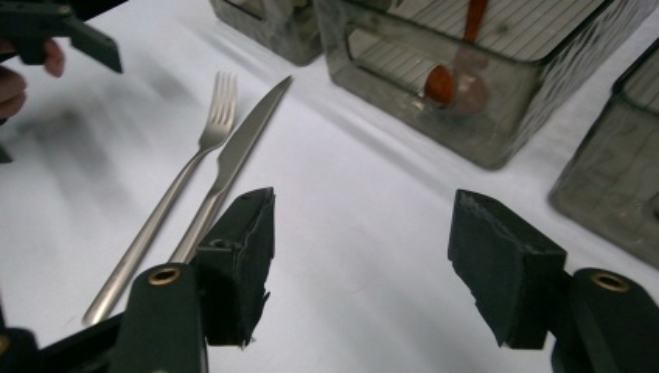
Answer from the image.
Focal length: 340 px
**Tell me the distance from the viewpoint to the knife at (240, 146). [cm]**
24.6 centimetres

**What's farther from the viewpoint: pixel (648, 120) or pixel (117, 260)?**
Pixel (117, 260)

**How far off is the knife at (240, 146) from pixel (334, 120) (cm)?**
7.2 centimetres

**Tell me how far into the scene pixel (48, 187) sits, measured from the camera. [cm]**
26.3 centimetres

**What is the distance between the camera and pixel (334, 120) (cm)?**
24.9 centimetres

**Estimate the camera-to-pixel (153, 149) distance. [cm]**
26.7 centimetres

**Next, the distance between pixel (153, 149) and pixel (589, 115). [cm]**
31.1 centimetres

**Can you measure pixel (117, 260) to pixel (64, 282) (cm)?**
3.4 centimetres

